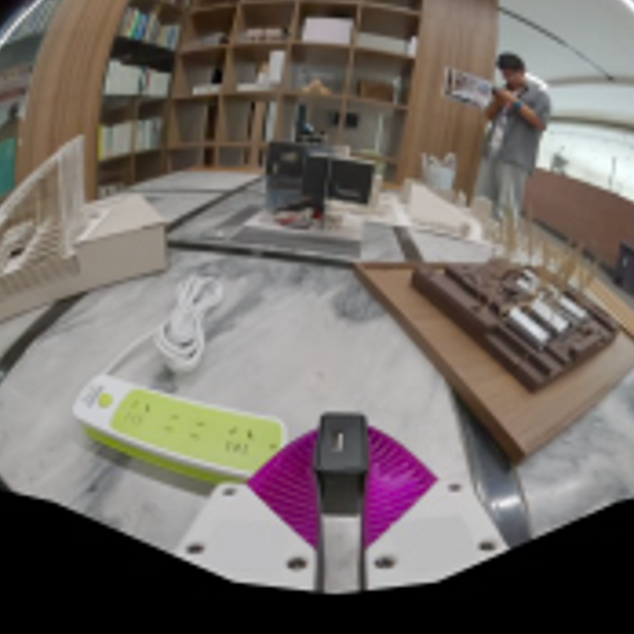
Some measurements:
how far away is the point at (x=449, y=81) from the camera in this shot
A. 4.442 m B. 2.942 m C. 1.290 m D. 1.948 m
D
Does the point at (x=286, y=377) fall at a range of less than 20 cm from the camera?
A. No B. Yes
A
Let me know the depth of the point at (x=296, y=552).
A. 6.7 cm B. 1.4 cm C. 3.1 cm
A
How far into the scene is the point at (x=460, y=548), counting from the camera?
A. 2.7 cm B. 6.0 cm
B
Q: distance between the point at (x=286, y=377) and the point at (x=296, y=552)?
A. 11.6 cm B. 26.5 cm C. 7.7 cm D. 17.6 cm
B
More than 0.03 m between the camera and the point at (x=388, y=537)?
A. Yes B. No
A
